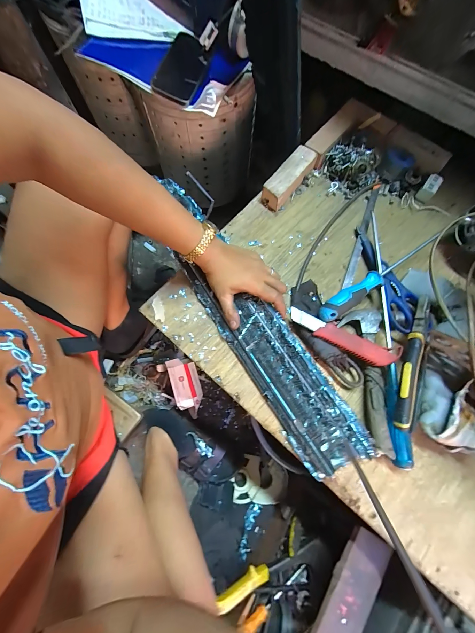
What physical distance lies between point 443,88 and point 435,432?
1.843ft

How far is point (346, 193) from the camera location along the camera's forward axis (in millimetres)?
484

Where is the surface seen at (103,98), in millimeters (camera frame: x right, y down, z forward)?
(-351, -575, 673)

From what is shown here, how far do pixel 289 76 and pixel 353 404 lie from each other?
649 mm

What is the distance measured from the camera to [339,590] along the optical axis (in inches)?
15.38

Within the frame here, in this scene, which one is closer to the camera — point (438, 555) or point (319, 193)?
point (438, 555)

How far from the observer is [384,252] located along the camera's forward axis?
1.488 feet

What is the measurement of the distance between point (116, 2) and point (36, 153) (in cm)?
60.3

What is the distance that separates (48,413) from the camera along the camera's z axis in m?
0.22

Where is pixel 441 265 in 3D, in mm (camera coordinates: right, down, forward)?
(348, -88, 436)

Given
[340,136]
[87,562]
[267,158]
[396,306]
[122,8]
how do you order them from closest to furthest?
[87,562]
[396,306]
[340,136]
[122,8]
[267,158]

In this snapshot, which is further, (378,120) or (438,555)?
(378,120)

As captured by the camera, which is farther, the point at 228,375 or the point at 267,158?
the point at 267,158

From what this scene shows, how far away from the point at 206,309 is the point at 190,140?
1.466 ft

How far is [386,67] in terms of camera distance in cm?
45.3

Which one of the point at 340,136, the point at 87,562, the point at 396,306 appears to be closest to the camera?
the point at 87,562

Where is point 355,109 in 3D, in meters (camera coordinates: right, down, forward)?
(0.227, -0.396, 0.490)

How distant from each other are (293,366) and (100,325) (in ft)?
1.17

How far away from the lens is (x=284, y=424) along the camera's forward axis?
1.173 feet

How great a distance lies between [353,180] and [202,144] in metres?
0.36

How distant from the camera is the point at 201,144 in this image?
2.005 feet

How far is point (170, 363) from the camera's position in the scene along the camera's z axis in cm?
66.0

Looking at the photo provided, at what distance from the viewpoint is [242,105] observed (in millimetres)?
572
